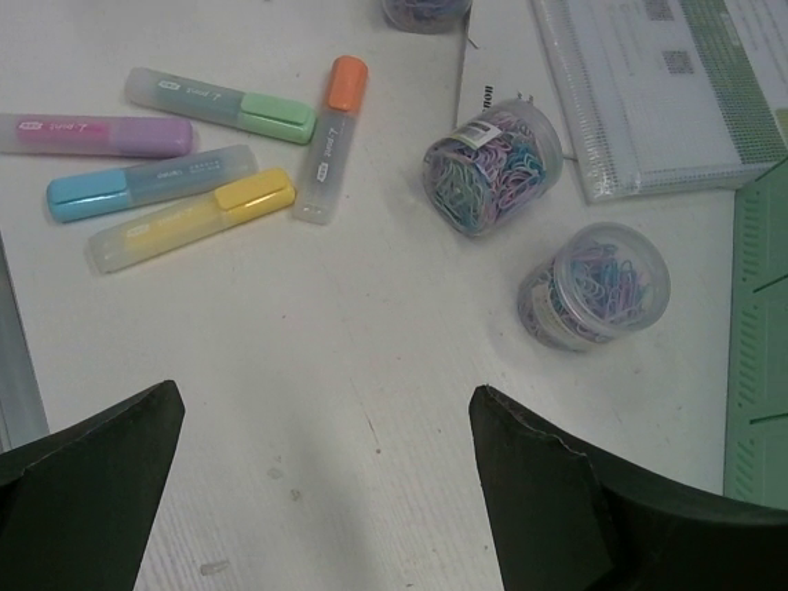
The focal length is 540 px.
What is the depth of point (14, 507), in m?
0.077
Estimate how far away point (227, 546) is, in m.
0.264
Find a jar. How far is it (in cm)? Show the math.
Position in the image: (602, 289)
Edges: (564, 248), (622, 335)
Apparent size = sqrt((622 - 564)**2 + (335 - 248)**2) = 105 px
Actual size ~ 5.2 cm
Distance = focal length * actual size / apparent size = 540 * 5.2 / 105 = 26.7 cm
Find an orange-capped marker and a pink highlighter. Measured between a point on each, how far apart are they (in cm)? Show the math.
Orange-capped marker: at (321, 182), depth ~ 31.6 cm
Pink highlighter: at (11, 134), depth ~ 31.0 cm
Difference in the image plane ~ 18.2 cm
Depth difference = 31.6 - 31.0 = 0.6 cm
Distance = sqrt(difference in the image plane**2 + depth difference**2) = sqrt(18.2**2 + 0.6**2) = 18.2 cm
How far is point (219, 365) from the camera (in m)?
0.292
